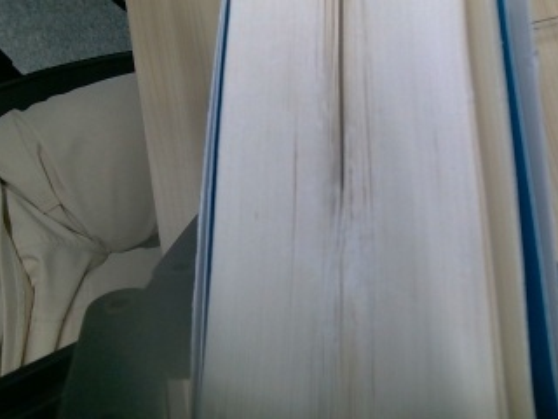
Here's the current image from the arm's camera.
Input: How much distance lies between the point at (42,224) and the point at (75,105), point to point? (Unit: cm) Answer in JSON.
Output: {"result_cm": 12.6}
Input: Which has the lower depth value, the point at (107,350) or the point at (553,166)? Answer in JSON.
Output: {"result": "point at (107,350)"}
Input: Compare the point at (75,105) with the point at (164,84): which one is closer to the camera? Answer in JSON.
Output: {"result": "point at (164,84)"}
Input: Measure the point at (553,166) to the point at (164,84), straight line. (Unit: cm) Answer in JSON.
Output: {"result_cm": 31.8}
